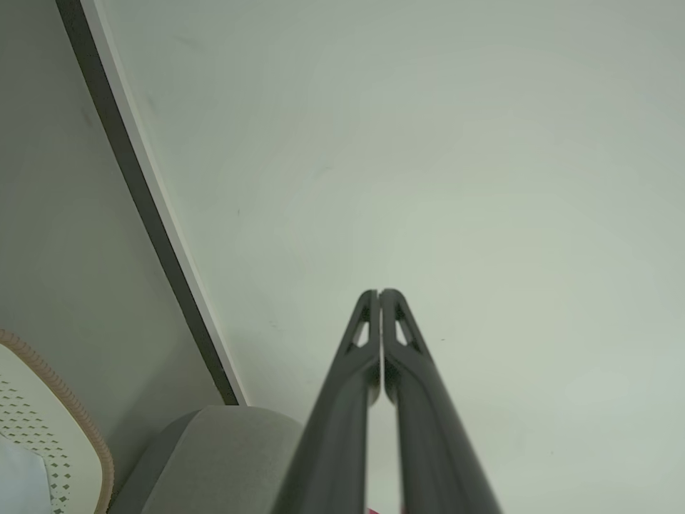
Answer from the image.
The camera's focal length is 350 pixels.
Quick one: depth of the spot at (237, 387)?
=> 94.4 centimetres.
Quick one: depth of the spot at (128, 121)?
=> 61.6 centimetres.
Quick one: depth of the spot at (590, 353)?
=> 74.9 centimetres.
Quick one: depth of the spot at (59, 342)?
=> 54.1 centimetres.
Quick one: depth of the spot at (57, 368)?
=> 53.3 centimetres.
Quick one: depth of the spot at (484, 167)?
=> 58.2 centimetres.
